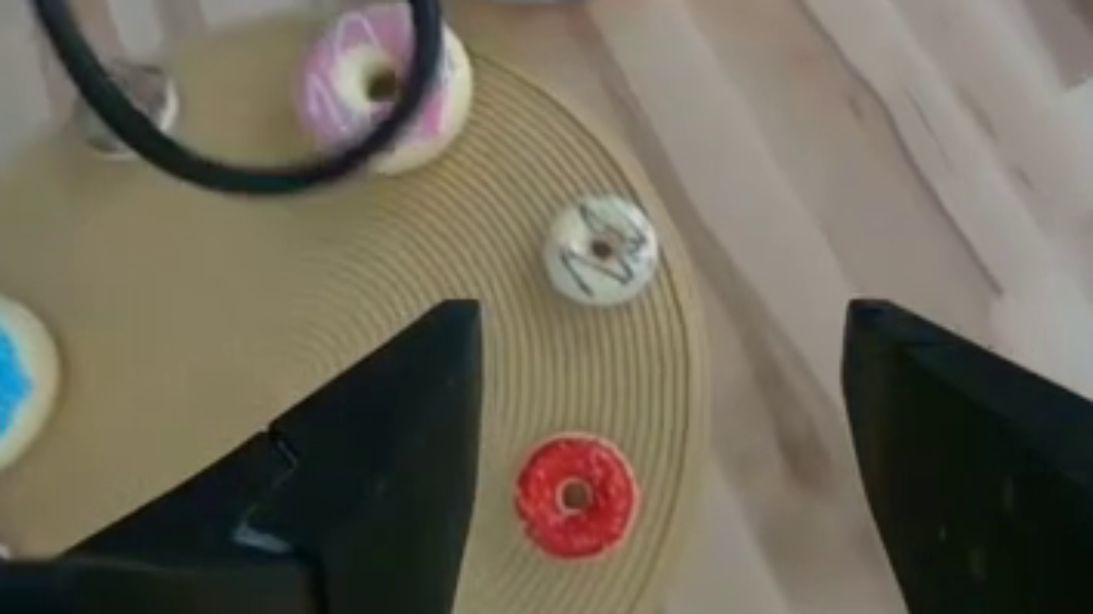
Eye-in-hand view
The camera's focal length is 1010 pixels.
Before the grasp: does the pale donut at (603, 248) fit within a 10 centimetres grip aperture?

yes

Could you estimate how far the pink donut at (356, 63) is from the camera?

The camera is 46.8 centimetres from the pink donut at (356, 63).

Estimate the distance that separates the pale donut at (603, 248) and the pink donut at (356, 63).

Looks like 14.4 centimetres.

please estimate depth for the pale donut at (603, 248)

Estimated at 44.5 centimetres.

